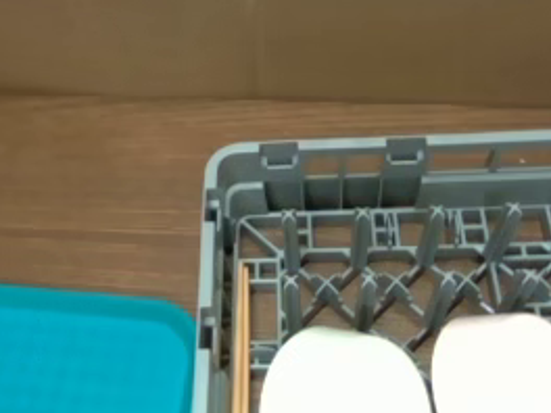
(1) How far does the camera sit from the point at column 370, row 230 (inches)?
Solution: 21.5 in
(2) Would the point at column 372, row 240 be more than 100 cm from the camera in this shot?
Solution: Nope
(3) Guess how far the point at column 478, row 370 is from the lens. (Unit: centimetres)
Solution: 41.0 cm
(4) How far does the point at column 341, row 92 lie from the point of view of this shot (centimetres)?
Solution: 67.0 cm
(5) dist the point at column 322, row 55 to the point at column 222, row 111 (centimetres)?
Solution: 11.9 cm
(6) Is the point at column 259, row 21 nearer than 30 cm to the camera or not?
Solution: Nope
